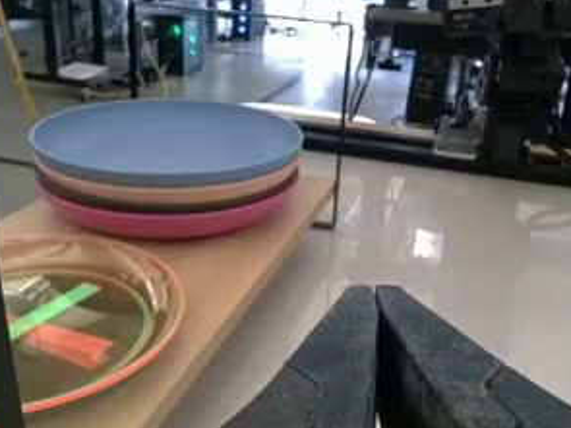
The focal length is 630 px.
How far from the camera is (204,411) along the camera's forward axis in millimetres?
370

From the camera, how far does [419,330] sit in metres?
0.085

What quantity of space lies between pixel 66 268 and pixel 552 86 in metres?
0.541

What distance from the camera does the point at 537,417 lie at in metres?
0.061

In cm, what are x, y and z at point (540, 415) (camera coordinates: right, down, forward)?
(2.6, 2.0, 6.1)

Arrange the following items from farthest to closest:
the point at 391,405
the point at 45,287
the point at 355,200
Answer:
1. the point at 355,200
2. the point at 45,287
3. the point at 391,405

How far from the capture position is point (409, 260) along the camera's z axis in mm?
546

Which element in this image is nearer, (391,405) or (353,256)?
(391,405)

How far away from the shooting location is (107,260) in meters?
0.402

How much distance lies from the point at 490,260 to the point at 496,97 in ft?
0.772

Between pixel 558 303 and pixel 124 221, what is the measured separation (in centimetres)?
33.9

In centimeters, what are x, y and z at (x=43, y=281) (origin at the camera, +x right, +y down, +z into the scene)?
(-14.4, 4.0, 38.2)

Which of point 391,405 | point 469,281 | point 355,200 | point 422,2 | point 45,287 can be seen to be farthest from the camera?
point 422,2

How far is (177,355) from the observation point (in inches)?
13.17

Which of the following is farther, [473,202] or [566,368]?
[473,202]

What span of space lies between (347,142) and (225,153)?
1.008ft

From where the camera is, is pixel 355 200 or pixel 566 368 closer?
pixel 566 368

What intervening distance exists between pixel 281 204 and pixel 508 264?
0.725 ft

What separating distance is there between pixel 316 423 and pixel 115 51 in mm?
4941

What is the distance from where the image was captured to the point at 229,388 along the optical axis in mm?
390

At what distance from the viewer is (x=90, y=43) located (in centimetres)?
459.4

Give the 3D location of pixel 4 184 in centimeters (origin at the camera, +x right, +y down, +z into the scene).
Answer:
(-125.5, -13.1, 286.9)

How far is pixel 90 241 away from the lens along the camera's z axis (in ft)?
1.341
